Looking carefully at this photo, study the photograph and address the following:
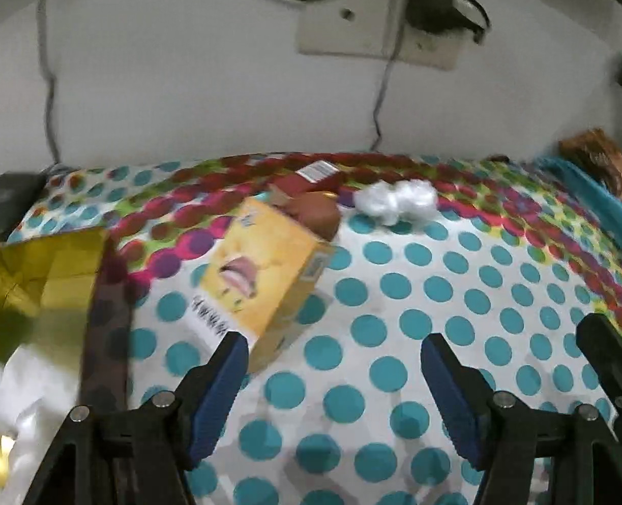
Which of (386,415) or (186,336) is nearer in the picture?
(386,415)

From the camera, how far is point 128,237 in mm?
247

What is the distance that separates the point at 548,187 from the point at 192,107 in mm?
474

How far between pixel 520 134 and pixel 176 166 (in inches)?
17.81

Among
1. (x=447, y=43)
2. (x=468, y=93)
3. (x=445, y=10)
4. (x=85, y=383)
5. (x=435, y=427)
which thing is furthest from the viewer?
(x=468, y=93)

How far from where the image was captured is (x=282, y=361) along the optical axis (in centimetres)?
18.5

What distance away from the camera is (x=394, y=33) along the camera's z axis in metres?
0.244

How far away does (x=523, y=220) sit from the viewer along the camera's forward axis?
29.0cm

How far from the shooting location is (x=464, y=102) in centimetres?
31.1

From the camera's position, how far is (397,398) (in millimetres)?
171

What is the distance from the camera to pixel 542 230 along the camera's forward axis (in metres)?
0.283

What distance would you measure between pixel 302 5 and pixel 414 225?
0.769 ft

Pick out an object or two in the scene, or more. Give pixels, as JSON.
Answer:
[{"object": "gold box", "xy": [28, 307]}]

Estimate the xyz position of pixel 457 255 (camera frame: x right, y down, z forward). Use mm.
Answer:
(127, 3, 252)

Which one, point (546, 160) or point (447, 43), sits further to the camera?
point (546, 160)

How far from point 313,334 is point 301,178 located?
132 millimetres

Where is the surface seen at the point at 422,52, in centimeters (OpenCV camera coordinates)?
(11.2, -20.9, 26.1)

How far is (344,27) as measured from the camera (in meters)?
0.239
